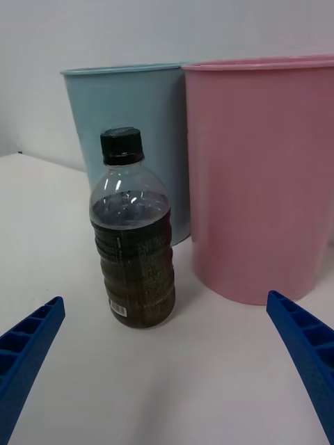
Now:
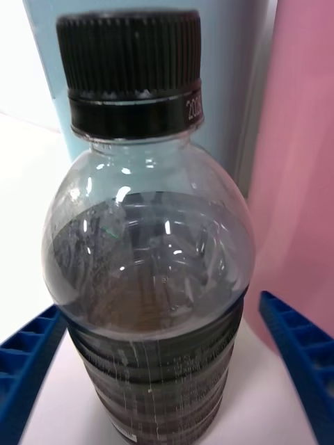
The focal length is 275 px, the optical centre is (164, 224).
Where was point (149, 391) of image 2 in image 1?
[130, 264]
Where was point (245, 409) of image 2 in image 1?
[187, 311]
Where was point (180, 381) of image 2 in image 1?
[142, 259]
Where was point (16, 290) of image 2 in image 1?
[54, 264]
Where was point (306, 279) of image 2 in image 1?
[211, 234]
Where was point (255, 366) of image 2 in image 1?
[196, 294]
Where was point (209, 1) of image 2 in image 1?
[158, 108]
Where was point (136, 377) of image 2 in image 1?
[124, 255]
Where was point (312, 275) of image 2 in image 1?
[212, 231]
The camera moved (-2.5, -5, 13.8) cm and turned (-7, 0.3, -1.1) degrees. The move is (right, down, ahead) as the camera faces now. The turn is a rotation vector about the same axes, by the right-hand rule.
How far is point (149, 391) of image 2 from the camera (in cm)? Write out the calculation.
In image 1: (130, 264)
Lens distortion: small
With the camera's turn undone = (130, 264) rotated by (7, -0.3, 1.1) degrees = (128, 229)
Disparity in y = 229 - 391 = -162 px
Pixels from centre = 229 - 224 = 5 px
Depth = (focal length × move down - pixels from centre × move ahead) / disparity = (275 × (-5) - 5 × 13.8) / (-162) = (-1375 - 69) / (-162) = -1444 / (-162) = 8.9 cm
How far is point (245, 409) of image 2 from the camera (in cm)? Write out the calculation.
In image 1: (187, 311)
Lens distortion: small
With the camera's turn undone = (187, 311) rotated by (7, -0.3, 1.1) degrees = (184, 276)
Disparity in y = 276 - 409 = -133 px
Pixels from centre = 276 - 224 = 52 px
Depth = (focal length × move down - pixels from centre × move ahead) / disparity = (275 × (-5) - 52 × 13.8) / (-133) = (-1375 - 717.6) / (-133) = -2092.6 / (-133) = 15.7 cm
